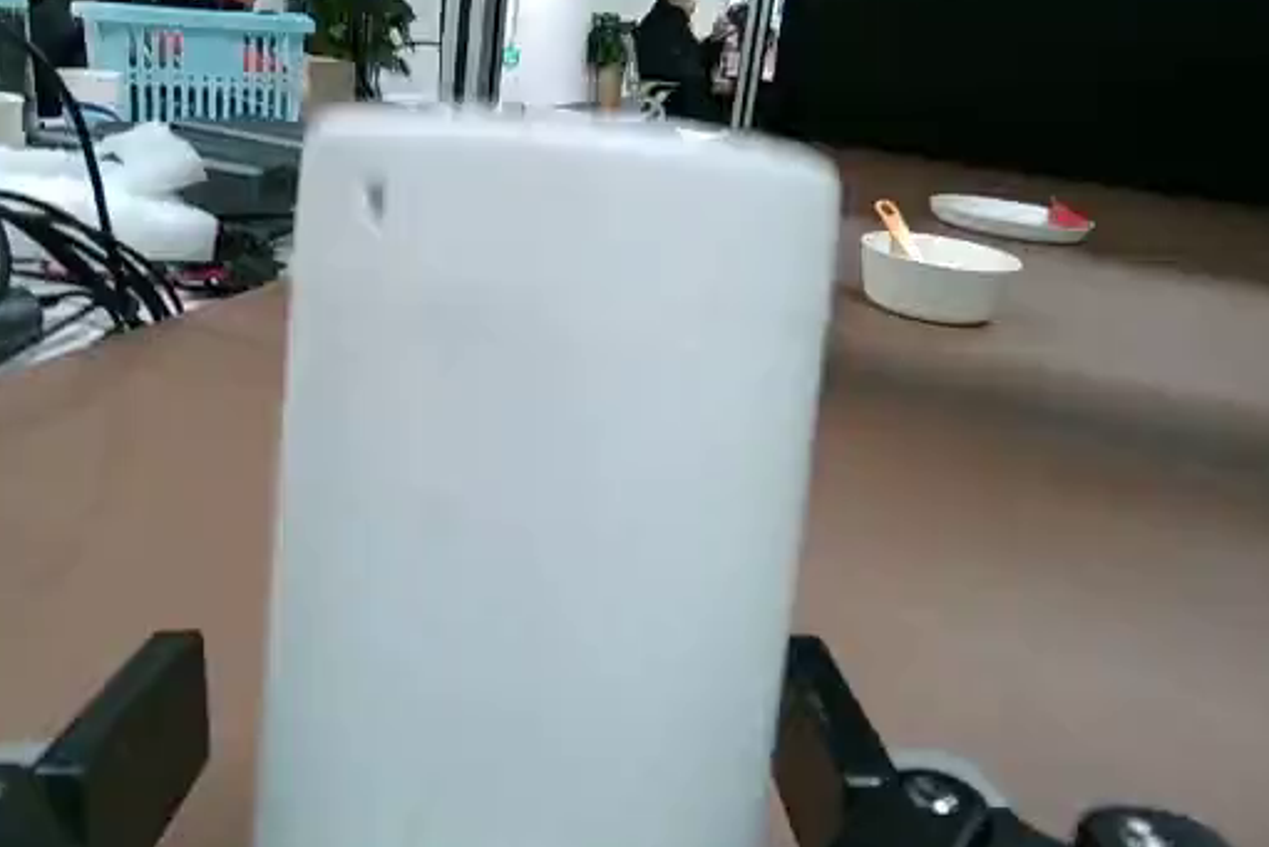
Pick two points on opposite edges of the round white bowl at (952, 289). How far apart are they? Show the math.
True size ≈ 10.1 cm
Edges: (863, 267), (1002, 290)
Size in pixels = sqrt((1002 - 863)^2 + (290 - 267)^2) = 141 px
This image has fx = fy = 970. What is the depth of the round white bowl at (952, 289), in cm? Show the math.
Distance = focal length * true size / size in pixels = 970 * 10.1 / 141 = 69.5 cm
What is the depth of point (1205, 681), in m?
0.323
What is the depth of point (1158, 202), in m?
1.497
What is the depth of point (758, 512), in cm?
10.8
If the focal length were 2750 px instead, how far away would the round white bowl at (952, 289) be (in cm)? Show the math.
Distance = focal length * true size / size in pixels = 2750 * 10.1 / 141 = 197.0 cm
